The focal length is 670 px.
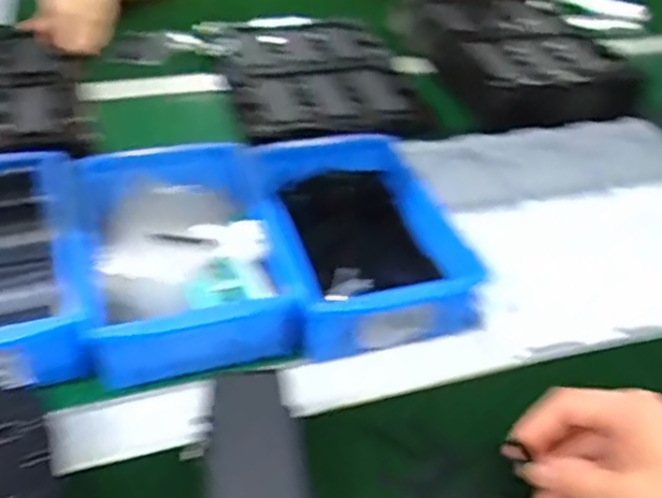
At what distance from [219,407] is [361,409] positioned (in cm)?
11.0

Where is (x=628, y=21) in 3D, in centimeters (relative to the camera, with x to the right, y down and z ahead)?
(51.1, -38.9, 114.1)

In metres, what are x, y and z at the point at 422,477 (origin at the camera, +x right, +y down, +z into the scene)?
(0.054, 0.135, 0.393)

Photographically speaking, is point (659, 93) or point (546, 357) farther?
point (659, 93)

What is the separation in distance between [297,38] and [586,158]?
38.1 centimetres

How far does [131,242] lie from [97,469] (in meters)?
0.172

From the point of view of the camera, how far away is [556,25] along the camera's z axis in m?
0.981

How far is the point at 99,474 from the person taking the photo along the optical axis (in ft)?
1.305

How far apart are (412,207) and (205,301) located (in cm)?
18.6

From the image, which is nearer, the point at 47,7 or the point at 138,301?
the point at 138,301

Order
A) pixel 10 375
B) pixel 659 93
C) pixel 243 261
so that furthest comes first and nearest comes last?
pixel 659 93
pixel 243 261
pixel 10 375

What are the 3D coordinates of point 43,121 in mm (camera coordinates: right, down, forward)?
(-279, -124, 645)

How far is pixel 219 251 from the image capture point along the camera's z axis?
0.487 meters

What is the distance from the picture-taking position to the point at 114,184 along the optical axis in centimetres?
53.2

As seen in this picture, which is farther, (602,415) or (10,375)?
(10,375)

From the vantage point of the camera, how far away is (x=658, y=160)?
0.719 m

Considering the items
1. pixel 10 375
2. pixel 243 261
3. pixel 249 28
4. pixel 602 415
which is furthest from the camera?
pixel 249 28

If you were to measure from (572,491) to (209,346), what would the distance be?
0.239 meters

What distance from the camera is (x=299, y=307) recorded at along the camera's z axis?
425mm

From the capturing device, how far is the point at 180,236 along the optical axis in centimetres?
50.3

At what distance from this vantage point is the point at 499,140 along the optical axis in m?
0.707

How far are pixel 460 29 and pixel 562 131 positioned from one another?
0.866 ft

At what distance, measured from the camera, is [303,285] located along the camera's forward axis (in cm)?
44.0
